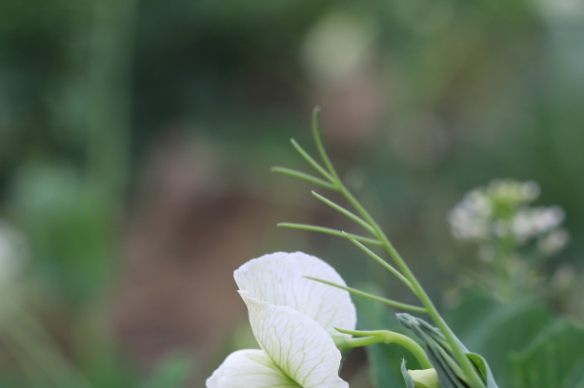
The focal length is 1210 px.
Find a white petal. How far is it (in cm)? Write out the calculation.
Pixel: (297, 288)
Endpoints: (244, 264), (356, 312)
Apparent size = √((356 − 244)² + (312 − 264)²) = 122 px
Physical size ≈ 1.9 cm
Depth = focal length × physical size / apparent size = 1210 × 1.9 / 122 = 18.8 cm
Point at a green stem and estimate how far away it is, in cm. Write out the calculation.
Pixel: (388, 339)
Endpoints: (338, 329), (428, 357)
Apparent size = √((428 − 338)² + (357 − 329)²) = 94 px
Physical size ≈ 1.4 cm
Depth = focal length × physical size / apparent size = 1210 × 1.4 / 94 = 18.0 cm
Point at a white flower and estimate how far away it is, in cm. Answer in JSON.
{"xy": [284, 348], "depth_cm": 18.4}
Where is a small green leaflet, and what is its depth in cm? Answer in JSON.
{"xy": [514, 360], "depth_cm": 23.8}
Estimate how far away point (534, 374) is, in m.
0.238
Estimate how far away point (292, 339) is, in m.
0.180
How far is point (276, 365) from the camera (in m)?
0.190
